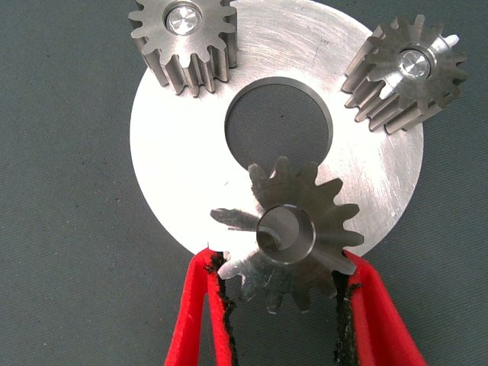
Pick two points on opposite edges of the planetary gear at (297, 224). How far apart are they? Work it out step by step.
Physical size ≈ 4.1 cm
Endpoints: (241, 292), (336, 178)
Apparent size = √((336 − 241)² + (292 − 178)²) = 148 px
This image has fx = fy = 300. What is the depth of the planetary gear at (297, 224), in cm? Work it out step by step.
Distance from the camera = focal length × physical size / apparent size = 300 × 4.1 / 148 = 8.3 cm
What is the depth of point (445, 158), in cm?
14.3
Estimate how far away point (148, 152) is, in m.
0.13
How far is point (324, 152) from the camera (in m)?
0.14
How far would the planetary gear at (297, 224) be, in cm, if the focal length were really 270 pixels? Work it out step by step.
Distance from the camera = focal length × physical size / apparent size = 270 × 4.1 / 148 = 7.5 cm
